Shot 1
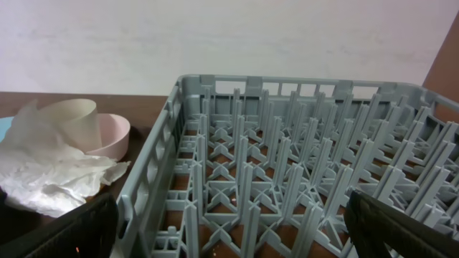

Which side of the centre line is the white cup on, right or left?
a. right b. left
b
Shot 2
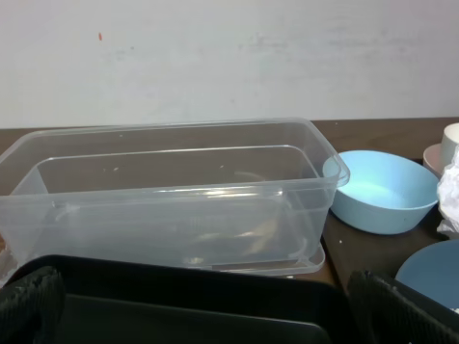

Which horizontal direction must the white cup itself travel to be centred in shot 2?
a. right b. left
b
